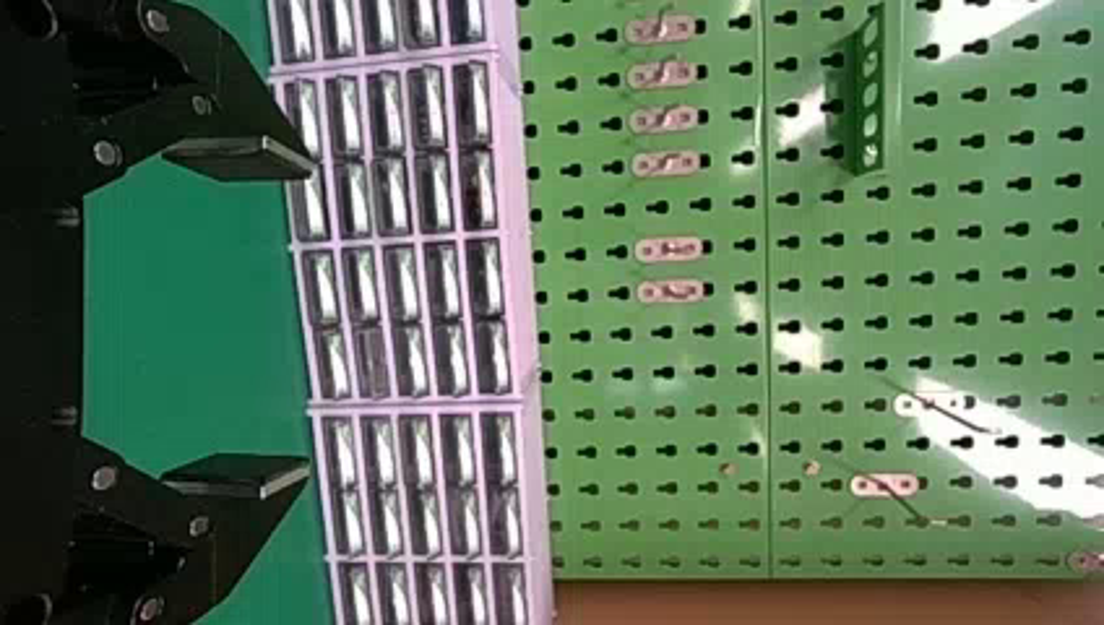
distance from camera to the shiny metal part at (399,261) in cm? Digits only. 54.9
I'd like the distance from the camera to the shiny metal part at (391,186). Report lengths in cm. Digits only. 53.7
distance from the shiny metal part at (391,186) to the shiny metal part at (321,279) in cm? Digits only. 11.8
